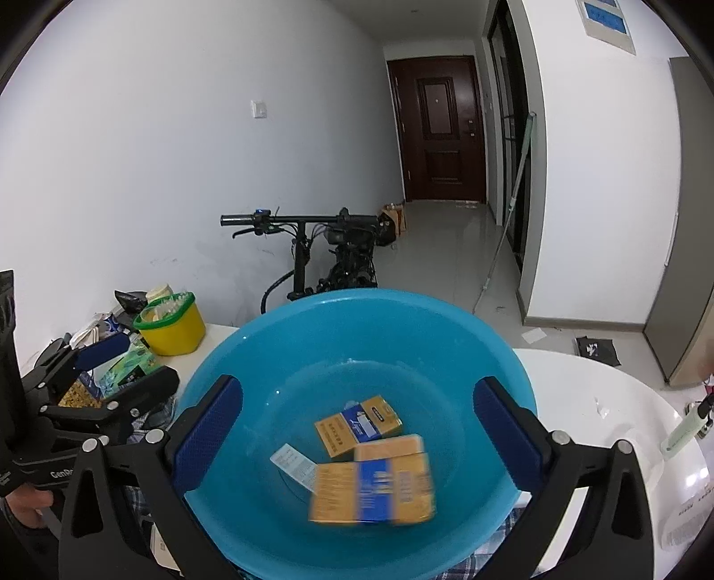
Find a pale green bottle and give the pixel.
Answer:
(685, 426)

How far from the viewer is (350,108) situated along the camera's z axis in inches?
74.31

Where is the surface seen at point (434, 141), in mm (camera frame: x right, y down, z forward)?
(1091, -2171, 3239)

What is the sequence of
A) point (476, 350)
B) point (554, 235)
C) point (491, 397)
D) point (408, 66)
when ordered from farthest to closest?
point (408, 66), point (554, 235), point (476, 350), point (491, 397)

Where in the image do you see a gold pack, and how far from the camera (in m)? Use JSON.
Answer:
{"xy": [357, 424], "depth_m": 0.279}

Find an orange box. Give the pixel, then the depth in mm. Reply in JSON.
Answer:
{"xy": [389, 447], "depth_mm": 212}

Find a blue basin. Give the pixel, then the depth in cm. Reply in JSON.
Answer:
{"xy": [446, 330], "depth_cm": 30.3}

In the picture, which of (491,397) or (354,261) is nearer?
(491,397)

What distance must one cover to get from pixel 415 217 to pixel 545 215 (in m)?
2.331

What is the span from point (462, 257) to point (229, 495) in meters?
2.387

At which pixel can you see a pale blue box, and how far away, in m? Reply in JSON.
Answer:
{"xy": [295, 464], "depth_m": 0.235}

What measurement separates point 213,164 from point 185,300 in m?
0.672

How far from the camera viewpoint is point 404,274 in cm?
215.5

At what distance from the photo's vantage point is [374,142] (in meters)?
2.485

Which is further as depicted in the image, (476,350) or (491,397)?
(476,350)

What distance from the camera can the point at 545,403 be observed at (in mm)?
269

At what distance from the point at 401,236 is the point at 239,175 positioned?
2.076m

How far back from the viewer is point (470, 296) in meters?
1.779

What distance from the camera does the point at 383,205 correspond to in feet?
9.567

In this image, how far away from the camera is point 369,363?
1.200 ft

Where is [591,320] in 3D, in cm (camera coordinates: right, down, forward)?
(141.6, 13.1, 119.7)

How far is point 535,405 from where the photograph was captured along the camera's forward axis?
181mm
